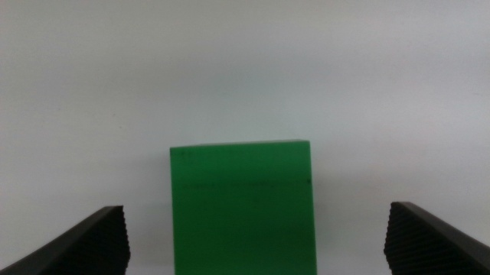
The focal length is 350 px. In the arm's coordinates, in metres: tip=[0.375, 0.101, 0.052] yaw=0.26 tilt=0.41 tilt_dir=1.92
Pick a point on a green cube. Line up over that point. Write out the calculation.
Green cube: pixel (241, 205)
Where the gripper would land: (261, 232)
Gap right in the image: about -0.007 m
Gap up in the image: about 0.009 m
Image right, in the arm's axes = (cos(yaw), sin(yaw)) = (cos(0.26), sin(0.26)) = (0.966, 0.257)
Image up, in the arm's axes = (-sin(yaw), cos(yaw)) = (-0.257, 0.966)
Move = gap right * image right + gap up * image up = -0.007 * (0.966, 0.257) + 0.009 * (-0.257, 0.966) = (-0.009, 0.007) m
Target = tip + move = (0.375, 0.101) + (-0.009, 0.007) = (0.366, 0.108) m
Length of the move = sqrt((-0.009)^2 + 0.007^2) = 0.011 m
Lined up already (within 0.02 m)? 0.011 < 0.02, so yes
